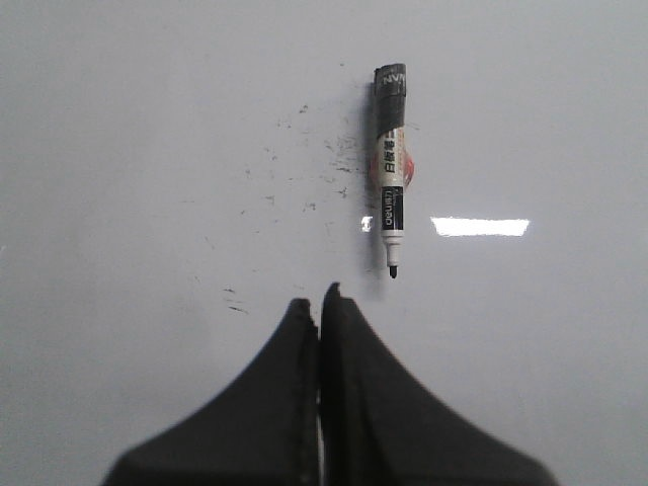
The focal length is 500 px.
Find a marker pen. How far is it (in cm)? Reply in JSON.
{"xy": [395, 167], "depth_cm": 32.1}
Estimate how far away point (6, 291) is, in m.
0.35
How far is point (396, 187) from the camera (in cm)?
32.0
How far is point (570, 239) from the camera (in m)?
0.34
